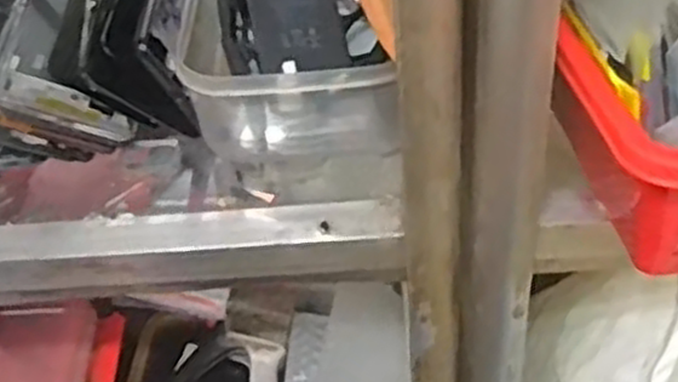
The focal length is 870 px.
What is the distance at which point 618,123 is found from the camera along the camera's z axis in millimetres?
341

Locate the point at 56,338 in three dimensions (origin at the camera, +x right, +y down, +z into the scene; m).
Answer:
(-0.232, 0.121, 0.715)

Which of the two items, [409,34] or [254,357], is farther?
[254,357]

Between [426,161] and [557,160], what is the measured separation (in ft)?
0.30

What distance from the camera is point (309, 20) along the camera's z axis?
1.527 ft

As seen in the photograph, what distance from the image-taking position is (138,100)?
0.48m

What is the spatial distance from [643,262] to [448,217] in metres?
0.09

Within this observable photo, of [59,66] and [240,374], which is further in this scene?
[240,374]

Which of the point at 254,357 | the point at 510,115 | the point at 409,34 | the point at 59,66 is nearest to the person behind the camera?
the point at 409,34

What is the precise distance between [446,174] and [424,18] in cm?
8.8

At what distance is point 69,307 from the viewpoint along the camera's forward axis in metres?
0.73

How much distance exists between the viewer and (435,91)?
1.221ft

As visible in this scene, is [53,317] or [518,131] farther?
[53,317]

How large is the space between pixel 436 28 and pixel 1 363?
51.0cm

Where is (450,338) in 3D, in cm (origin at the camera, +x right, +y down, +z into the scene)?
(6.2, 8.2, 49.2)

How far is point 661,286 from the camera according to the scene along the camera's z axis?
556 mm

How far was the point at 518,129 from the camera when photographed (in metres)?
0.39

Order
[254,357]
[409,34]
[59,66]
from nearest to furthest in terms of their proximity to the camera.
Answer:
[409,34] < [59,66] < [254,357]

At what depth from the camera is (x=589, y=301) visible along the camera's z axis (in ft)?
2.08

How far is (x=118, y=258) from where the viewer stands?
0.44 metres

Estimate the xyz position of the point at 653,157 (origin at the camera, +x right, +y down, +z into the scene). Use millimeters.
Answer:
(117, -13, 331)

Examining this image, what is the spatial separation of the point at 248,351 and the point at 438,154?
387 millimetres

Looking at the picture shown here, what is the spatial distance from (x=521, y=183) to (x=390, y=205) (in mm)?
72
